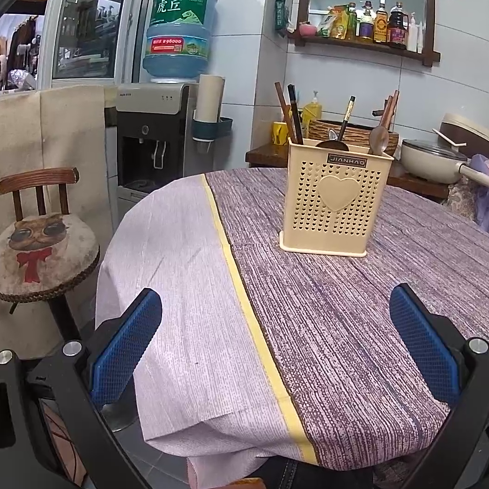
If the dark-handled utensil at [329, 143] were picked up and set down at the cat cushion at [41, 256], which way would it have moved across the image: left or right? left
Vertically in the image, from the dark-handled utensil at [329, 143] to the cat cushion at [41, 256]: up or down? down
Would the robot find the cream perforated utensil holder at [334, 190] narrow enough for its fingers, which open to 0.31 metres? yes
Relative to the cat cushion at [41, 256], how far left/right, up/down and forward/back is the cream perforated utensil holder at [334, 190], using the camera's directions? 0.561 metres to the right; 0.125 metres up; 0.071 metres back
